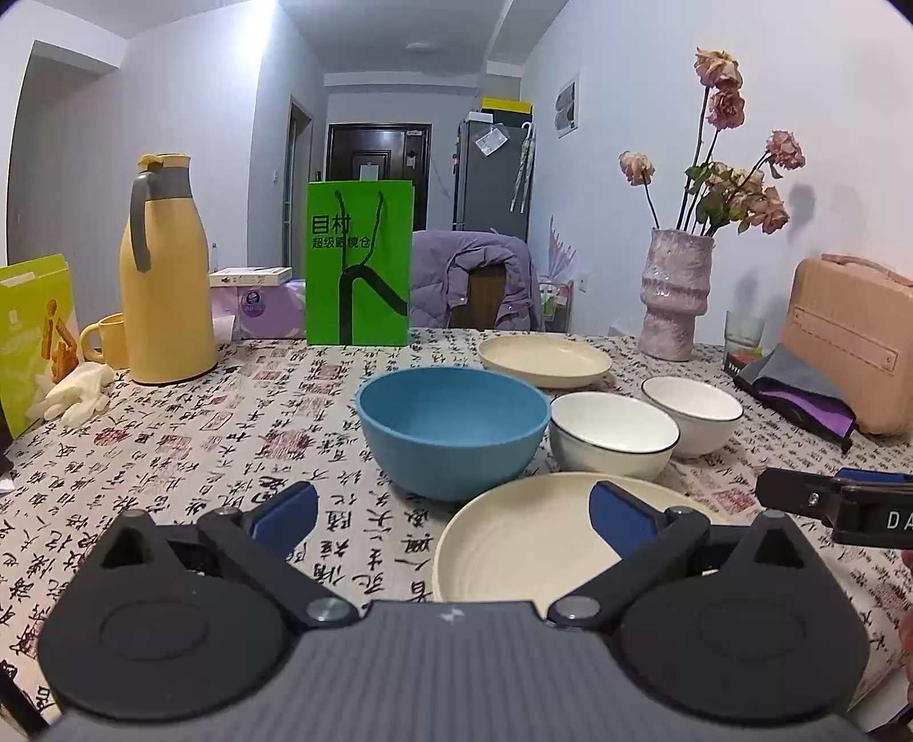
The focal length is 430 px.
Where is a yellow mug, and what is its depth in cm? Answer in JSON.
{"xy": [108, 340], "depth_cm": 52.4}
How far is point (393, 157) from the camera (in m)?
4.55
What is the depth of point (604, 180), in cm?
180.5
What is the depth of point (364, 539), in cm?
27.9
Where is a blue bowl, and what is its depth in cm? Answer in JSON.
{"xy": [451, 428], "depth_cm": 39.8}
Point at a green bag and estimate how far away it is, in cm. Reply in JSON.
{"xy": [359, 263], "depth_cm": 67.1}
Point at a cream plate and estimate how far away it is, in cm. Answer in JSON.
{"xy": [525, 543], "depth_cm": 26.6}
